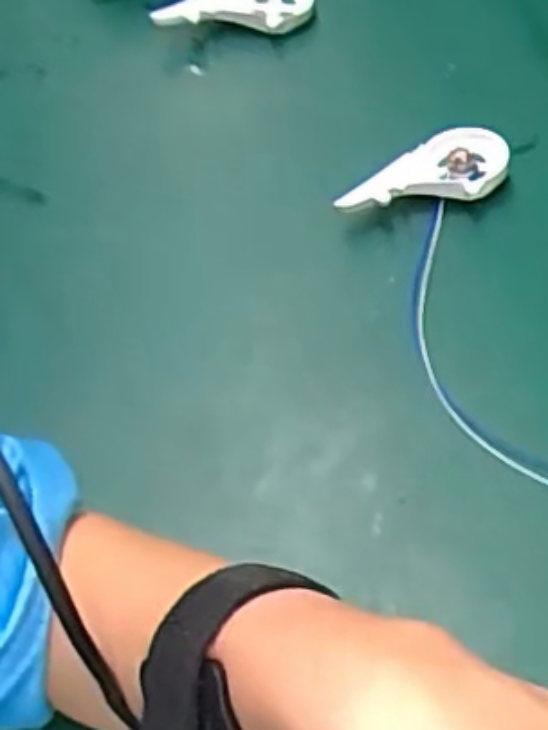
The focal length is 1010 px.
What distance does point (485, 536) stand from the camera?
1.387 ft

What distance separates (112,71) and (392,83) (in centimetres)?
16.8

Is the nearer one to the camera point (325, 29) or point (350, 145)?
point (350, 145)

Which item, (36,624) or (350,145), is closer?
(36,624)

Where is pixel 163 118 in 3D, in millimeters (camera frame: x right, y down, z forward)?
(-64, -144, 592)

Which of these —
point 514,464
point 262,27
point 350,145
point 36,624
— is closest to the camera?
point 36,624

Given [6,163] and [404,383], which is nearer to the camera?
[404,383]

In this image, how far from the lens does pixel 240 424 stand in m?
0.462

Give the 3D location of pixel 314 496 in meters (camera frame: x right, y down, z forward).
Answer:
(0.018, 0.057, 0.441)

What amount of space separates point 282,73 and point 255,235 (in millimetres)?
130

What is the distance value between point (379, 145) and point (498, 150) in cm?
6.5

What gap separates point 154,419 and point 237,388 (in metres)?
0.040

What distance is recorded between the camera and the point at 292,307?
1.647ft

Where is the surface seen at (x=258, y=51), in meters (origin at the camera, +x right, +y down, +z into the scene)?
(-0.009, -0.192, 0.612)

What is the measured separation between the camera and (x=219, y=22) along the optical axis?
60.9cm

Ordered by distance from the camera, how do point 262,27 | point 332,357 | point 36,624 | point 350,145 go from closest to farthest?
point 36,624 → point 332,357 → point 350,145 → point 262,27

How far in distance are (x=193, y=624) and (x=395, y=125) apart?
353 mm

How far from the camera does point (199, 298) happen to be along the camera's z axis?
513 millimetres

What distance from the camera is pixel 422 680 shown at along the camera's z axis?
8.72 inches

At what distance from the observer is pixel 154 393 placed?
0.481 meters

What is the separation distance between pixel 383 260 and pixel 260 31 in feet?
0.643

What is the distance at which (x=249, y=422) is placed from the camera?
462mm

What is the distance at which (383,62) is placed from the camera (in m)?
0.582
